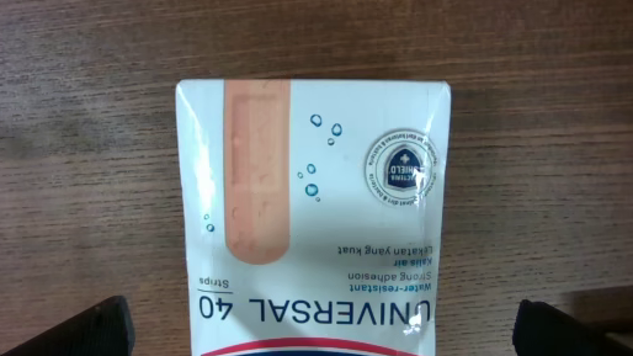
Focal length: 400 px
Is the box at (x=312, y=222) or is pixel (x=94, y=157) the farther one from the camera?
Pixel (x=94, y=157)
Tell me the distance from the viewpoint to pixel (x=80, y=189). Use millimeters.
163mm
I'd like the distance from the camera to pixel (x=258, y=33). Use millimeters.
152mm
